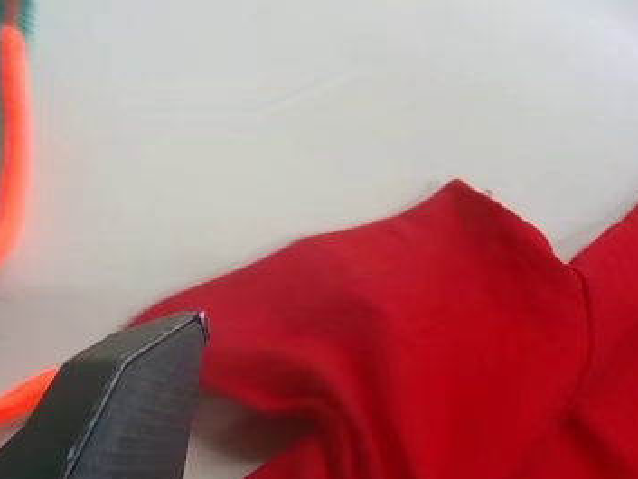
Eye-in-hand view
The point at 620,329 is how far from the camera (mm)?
210
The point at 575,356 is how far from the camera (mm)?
187
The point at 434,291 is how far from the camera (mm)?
183
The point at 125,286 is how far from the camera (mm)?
155
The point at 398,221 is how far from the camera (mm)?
201
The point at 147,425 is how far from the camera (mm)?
78
